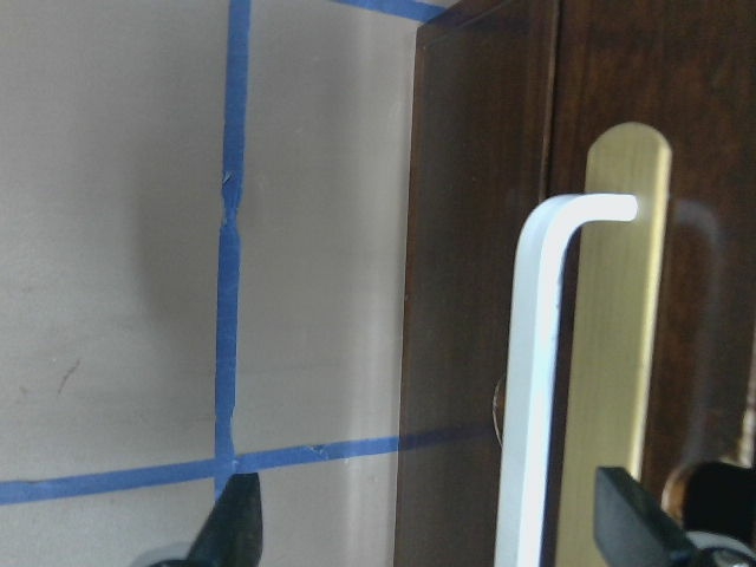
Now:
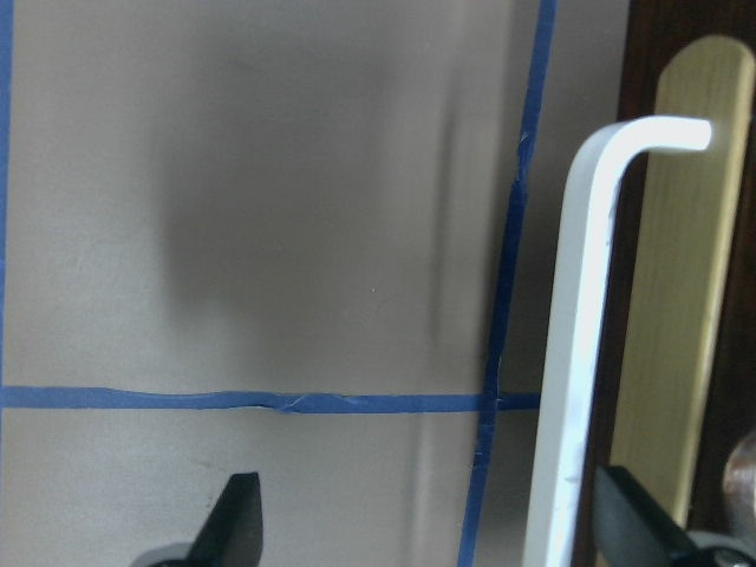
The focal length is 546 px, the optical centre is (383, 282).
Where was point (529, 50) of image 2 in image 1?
[221, 82]
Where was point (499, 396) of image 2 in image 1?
[235, 458]
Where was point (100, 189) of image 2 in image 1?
out of view
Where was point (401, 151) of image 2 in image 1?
[69, 203]
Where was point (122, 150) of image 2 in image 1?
out of view
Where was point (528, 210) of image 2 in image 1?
[244, 255]
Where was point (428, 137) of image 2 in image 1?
[103, 185]
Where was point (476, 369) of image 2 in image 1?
[203, 431]
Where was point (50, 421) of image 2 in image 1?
out of view
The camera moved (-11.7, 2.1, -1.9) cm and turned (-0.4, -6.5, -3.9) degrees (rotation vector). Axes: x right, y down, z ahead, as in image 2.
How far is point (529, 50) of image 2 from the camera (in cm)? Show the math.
Match in image 1: (221, 82)
Lens distortion: small
With the camera's turn undone = (221, 82) rotated by (0.4, 6.5, 3.9) degrees = (300, 75)
Parallax in x = 300 - 529 = -229 px
Pixels from centre = 300 - 383 = -83 px
Depth = (focal length * move right - pixels from centre * move ahead) / parallax = (546 * (-11.7) - (-83) * (-1.9)) / (-229) = (-6388.2 - 157.7) / (-229) = -6545.9 / (-229) = 28.6 cm
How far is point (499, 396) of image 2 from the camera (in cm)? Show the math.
Match in image 1: (235, 458)
Lens distortion: small
With the camera's turn undone = (235, 458) rotated by (0.4, 6.5, 3.9) degrees = (289, 441)
Parallax in x = 289 - 499 = -210 px
Pixels from centre = 289 - 383 = -94 px
Depth = (focal length * move right - pixels from centre * move ahead) / parallax = (546 * (-11.7) - (-94) * (-1.9)) / (-210) = (-6388.2 - 178.6) / (-210) = -6566.8 / (-210) = 31.3 cm
